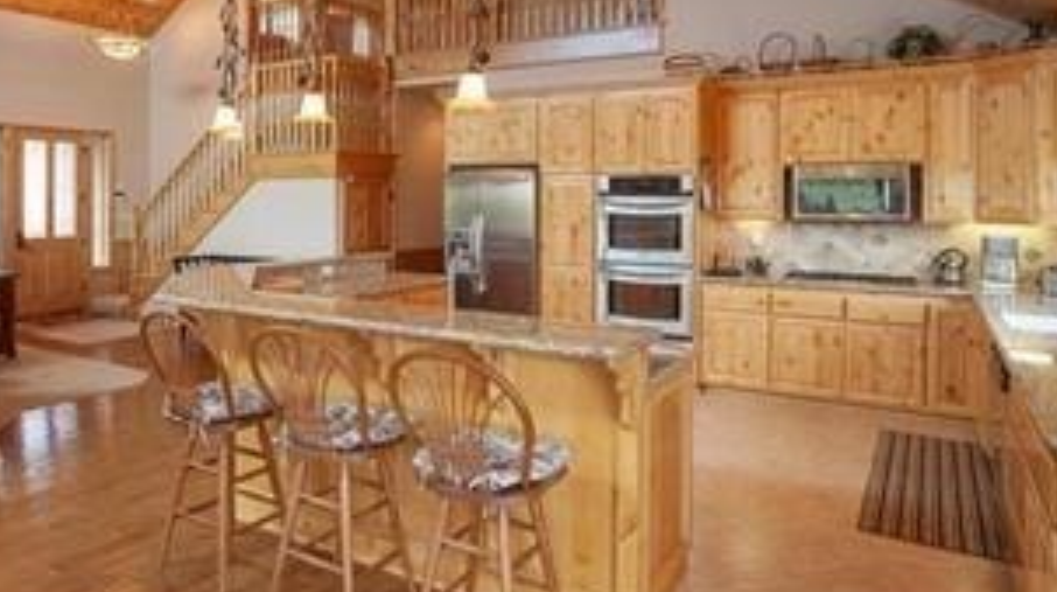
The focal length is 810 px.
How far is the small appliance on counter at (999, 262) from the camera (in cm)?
568.0
